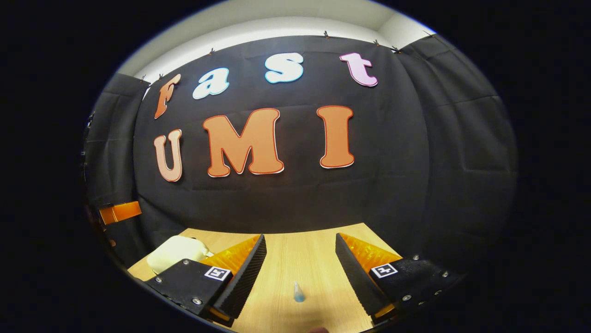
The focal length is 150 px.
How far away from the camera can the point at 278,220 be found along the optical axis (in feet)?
2.15

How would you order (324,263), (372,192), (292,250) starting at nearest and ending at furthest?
(324,263) → (292,250) → (372,192)

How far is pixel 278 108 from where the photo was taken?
55.1cm

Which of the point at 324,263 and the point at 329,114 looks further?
the point at 329,114

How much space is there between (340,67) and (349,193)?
27.40 inches

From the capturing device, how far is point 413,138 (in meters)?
0.53

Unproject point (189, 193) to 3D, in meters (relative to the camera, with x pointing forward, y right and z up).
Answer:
(0.610, -0.547, -0.135)

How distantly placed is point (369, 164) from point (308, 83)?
0.49 metres

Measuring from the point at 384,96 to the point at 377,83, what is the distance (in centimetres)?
9.6

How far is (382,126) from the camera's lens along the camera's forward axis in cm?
57.6

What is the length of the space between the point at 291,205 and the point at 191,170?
0.52m

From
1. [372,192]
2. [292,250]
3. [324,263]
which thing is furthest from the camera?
[372,192]

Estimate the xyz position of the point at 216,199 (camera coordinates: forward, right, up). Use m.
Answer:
(0.622, -0.379, -0.155)

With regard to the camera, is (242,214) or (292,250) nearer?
(292,250)

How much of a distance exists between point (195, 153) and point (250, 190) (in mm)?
333

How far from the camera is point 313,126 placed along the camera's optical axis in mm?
569

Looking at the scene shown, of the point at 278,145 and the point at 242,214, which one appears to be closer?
the point at 278,145

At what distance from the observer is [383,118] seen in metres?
0.57

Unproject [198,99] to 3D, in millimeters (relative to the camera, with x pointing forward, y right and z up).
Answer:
(530, -484, 400)

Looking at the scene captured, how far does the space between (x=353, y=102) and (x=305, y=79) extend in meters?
0.24

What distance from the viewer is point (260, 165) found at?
0.59 m

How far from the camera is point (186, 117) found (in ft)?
1.77

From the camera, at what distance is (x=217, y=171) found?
590 mm
